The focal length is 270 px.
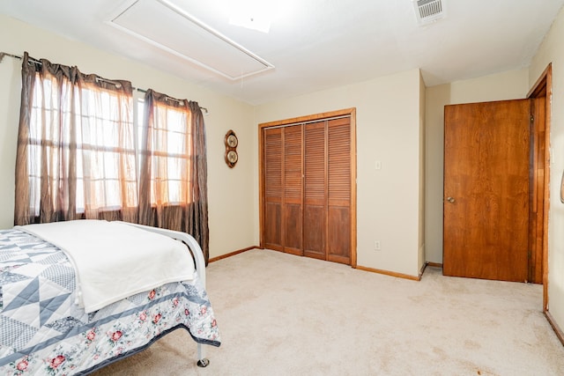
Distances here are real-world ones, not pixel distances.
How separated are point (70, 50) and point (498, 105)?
4195mm

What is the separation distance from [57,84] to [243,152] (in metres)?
2.36

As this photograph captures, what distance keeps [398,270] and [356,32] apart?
2.50 meters

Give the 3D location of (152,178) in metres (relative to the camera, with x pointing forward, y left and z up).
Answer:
(2.90, 1.39, 0.10)

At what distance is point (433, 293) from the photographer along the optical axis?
2578 millimetres

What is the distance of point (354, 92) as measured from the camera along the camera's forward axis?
3.37m

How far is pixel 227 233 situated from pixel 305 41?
2.68 metres

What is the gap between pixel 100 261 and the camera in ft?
3.92

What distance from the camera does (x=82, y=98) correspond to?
2.35 metres

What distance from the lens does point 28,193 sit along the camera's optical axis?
6.68ft

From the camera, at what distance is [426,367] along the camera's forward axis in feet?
5.09

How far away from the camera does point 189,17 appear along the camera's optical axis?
6.15 ft

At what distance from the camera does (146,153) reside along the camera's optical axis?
2.82 meters

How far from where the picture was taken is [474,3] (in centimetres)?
183

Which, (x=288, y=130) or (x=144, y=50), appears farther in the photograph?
(x=288, y=130)

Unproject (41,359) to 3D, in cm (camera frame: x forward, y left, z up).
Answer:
(101, 90, -64)

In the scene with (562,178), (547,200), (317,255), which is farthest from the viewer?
(317,255)

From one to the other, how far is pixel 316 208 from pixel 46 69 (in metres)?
3.13

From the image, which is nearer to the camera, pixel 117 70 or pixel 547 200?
pixel 547 200

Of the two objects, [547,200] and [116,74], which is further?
[116,74]

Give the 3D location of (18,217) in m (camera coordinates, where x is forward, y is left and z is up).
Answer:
(1.99, 1.95, -0.22)

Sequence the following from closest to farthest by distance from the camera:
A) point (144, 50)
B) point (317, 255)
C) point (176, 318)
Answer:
point (176, 318)
point (144, 50)
point (317, 255)

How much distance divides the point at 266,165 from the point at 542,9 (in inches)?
130
